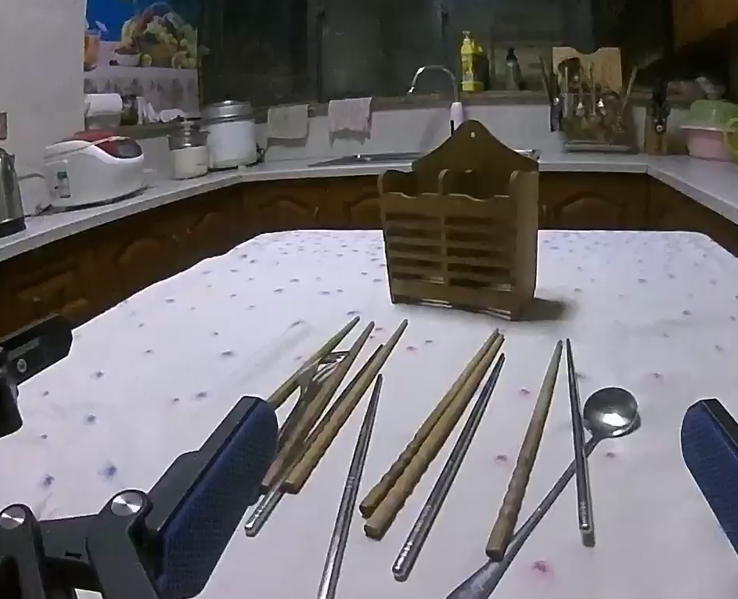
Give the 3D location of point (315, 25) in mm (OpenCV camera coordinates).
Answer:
(-335, -1351, 2143)

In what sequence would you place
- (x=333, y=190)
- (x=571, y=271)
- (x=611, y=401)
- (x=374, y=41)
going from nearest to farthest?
(x=611, y=401) → (x=571, y=271) → (x=333, y=190) → (x=374, y=41)

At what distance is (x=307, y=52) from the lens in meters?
2.203

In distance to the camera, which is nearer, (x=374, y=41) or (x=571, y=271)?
(x=571, y=271)

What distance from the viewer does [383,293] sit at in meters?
0.535

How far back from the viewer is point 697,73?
1.566m

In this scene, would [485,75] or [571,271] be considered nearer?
[571,271]

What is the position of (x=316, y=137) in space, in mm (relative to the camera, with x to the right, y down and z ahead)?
(-262, -735, 2136)

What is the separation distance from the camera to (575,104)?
5.060 feet

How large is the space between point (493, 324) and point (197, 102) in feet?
8.115

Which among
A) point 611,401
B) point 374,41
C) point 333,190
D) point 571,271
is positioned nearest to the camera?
point 611,401

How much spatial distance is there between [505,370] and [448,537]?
168mm

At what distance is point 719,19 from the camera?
1.015 meters

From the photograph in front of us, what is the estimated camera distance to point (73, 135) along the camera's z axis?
4.092 feet

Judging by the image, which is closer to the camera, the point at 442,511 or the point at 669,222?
the point at 442,511

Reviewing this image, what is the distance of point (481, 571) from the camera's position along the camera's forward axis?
0.185m

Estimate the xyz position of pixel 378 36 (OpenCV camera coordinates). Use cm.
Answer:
(-0.6, -123.9, 205.8)

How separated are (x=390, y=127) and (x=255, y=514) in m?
1.972

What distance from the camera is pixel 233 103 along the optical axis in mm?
1948

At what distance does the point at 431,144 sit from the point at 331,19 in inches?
34.76

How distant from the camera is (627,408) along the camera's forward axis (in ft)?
0.845

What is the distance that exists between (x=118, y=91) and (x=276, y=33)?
0.888 metres

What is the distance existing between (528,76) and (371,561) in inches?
80.27
